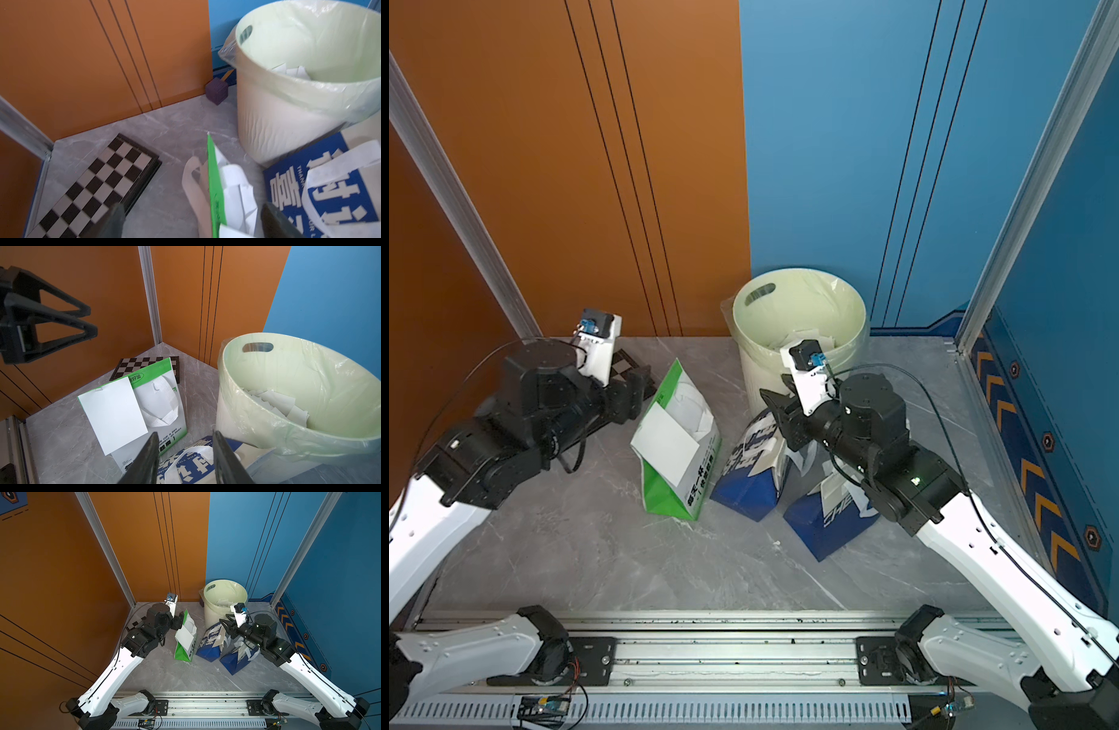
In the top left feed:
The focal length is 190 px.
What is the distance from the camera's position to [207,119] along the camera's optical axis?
24.40 inches

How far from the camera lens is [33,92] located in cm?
52.8

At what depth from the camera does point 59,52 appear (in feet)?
1.550

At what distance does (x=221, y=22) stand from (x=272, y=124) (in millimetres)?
330

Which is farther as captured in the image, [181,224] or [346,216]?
[181,224]

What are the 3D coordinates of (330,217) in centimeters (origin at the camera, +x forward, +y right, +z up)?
(28.6, 20.6, -13.4)

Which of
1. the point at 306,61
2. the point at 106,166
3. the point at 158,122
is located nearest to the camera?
the point at 306,61

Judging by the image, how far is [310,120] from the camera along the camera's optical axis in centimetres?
30.0

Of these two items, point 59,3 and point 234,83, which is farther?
point 234,83

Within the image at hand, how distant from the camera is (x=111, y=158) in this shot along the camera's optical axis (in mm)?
540

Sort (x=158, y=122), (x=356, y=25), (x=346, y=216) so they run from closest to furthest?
(x=346, y=216), (x=356, y=25), (x=158, y=122)

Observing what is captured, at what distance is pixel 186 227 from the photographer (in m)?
0.449

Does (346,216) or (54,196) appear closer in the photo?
(346,216)

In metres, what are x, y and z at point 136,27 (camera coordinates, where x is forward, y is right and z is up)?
(0.480, -0.139, 0.221)

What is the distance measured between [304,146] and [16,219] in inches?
27.95

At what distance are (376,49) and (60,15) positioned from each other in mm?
643

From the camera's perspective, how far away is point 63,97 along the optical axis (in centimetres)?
56.5

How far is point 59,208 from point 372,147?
625 mm

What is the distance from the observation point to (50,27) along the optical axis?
42.9 centimetres

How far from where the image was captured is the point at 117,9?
44.0cm

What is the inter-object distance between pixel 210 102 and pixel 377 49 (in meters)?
0.430

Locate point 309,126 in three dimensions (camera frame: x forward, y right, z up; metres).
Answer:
(0.315, 0.199, -0.010)

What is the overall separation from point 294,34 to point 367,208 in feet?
1.189
